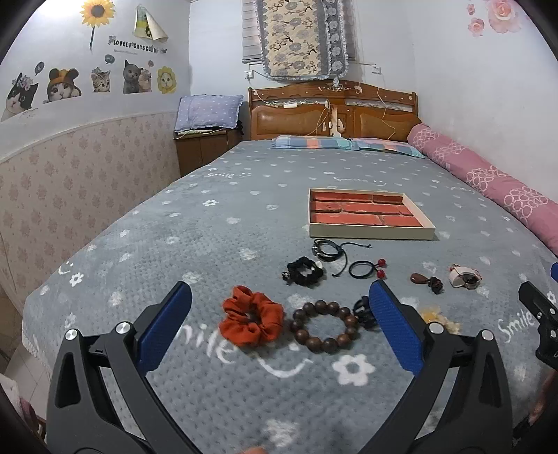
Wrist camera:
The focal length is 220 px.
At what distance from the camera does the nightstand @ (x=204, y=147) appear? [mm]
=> 1894 mm
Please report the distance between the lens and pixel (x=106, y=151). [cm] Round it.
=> 107 cm
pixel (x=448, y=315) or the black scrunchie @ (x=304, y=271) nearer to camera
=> pixel (x=448, y=315)
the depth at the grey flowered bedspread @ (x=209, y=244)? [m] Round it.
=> 0.46 m
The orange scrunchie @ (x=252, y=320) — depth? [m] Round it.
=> 0.27 m
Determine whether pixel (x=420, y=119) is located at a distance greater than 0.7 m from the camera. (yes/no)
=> yes
